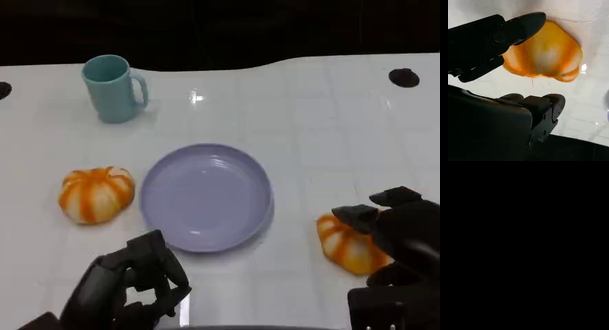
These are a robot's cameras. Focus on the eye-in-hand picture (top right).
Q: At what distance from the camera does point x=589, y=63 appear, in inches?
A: Its depth is about 9.0 in.
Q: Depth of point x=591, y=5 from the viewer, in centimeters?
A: Around 16.5 cm.
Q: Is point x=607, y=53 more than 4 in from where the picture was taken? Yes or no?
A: Yes.
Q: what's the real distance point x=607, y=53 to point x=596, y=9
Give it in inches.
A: 2.6 in
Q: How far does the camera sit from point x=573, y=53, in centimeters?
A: Estimated at 18.2 cm.
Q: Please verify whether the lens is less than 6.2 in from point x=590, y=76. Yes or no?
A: No.
